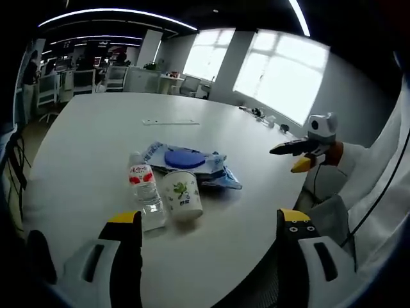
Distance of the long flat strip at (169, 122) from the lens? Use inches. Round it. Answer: It's roughly 23in from the lens.
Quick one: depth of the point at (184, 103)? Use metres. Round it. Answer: Somewhere near 0.95m.
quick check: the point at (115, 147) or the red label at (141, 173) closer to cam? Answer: The red label at (141, 173) sits closer.
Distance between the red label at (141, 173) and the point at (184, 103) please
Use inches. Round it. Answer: Looks like 33in.
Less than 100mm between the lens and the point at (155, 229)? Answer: No
